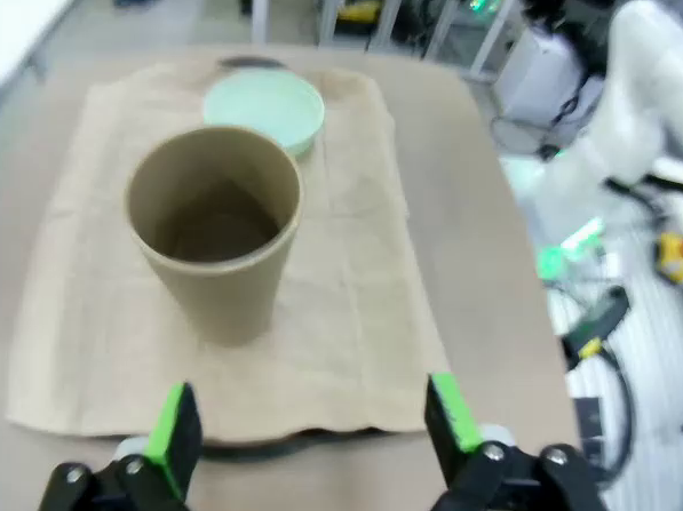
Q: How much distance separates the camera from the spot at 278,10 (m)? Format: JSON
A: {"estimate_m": 2.17}
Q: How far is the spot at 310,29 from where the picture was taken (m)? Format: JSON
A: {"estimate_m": 2.09}
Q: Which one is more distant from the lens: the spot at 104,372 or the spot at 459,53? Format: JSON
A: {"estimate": "spot at 459,53"}
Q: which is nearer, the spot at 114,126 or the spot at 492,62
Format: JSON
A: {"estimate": "spot at 114,126"}
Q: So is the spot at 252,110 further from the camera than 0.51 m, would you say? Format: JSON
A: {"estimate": false}
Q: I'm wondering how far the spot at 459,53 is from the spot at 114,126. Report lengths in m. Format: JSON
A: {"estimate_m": 2.36}
